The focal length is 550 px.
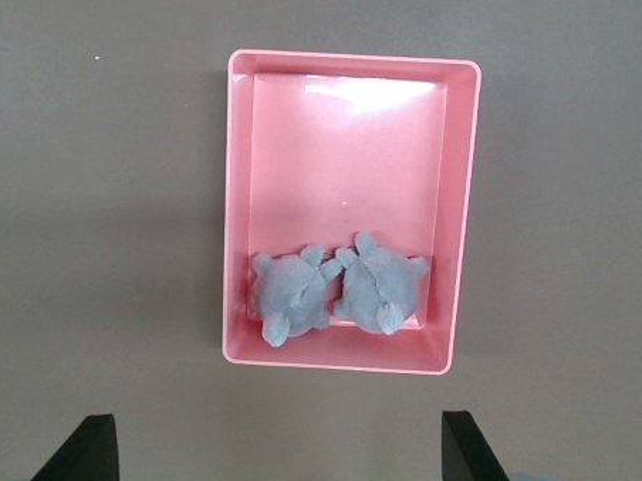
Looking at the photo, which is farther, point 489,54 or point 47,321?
point 47,321

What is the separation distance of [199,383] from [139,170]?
275 mm

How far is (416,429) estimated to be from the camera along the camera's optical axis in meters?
0.706

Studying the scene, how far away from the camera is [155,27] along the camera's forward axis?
60.4 cm

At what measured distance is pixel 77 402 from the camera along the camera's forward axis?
0.708 m

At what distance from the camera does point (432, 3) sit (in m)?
0.592

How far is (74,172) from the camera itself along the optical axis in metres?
0.642

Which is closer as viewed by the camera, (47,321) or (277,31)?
(277,31)

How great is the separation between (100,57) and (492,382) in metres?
0.607

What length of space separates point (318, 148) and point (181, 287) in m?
0.237

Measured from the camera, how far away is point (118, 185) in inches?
25.37

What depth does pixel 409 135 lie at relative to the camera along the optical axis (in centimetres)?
62.6

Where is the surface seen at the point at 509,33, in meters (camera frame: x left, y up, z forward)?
(-0.207, 0.228, 0.597)

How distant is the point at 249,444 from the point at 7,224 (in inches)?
16.02

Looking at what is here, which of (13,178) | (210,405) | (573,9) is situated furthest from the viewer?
(210,405)

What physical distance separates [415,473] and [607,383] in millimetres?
265

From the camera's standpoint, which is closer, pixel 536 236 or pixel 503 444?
pixel 536 236

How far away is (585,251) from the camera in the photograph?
649 mm

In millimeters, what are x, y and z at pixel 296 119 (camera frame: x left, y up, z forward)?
(29, 138, 626)

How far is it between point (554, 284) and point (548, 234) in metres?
0.062

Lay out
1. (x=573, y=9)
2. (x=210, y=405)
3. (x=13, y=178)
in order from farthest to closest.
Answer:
(x=210, y=405), (x=13, y=178), (x=573, y=9)

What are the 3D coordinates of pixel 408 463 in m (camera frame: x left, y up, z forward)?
(-0.112, -0.287, 0.717)

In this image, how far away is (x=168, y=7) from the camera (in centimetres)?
59.9
